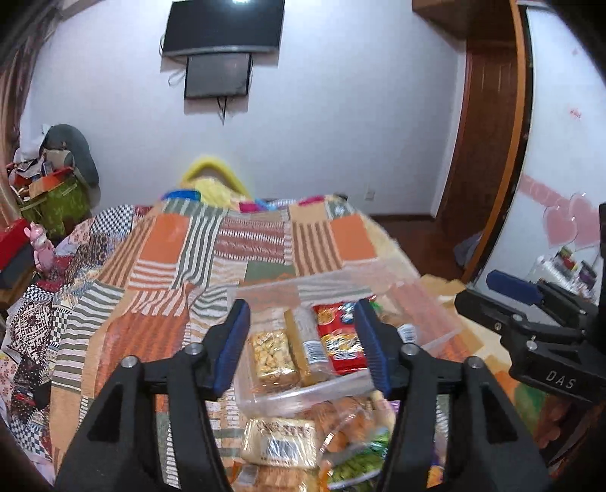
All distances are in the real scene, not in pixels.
distance point (175,158) to point (484,220): 7.8 feet
Distance (point (493,273), point (187,145)): 5.1 feet
lens-to-point (187,145) distance: 4.1 feet
